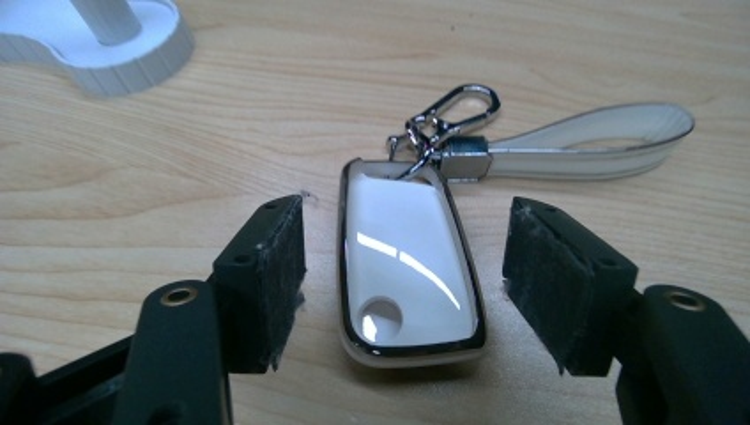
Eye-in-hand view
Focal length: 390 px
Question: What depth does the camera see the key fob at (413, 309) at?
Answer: Approx. 10.8 centimeters.

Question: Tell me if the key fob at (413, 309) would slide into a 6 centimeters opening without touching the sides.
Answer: Yep.

